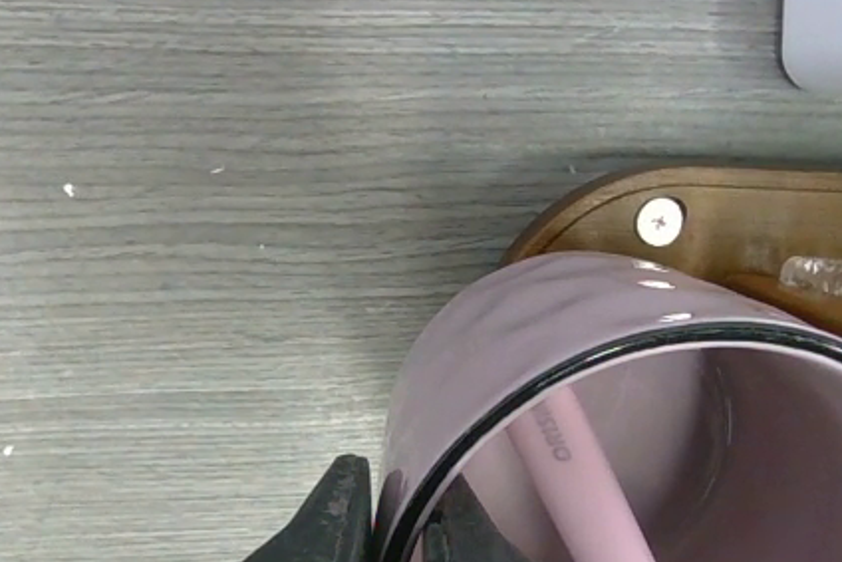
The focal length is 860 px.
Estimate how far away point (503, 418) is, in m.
0.11
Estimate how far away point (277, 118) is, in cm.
21.3
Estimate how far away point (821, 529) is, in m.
0.15
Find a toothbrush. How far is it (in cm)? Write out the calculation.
Pixel: (594, 511)
Opposite edges: (557, 527), (623, 494)
Span in pixels = sqrt((623 - 557)^2 + (527 - 494)^2) = 74 px
Actual span: about 1.3 cm
Depth = focal length * actual span / span in pixels = 860 * 1.3 / 74 = 15.1 cm
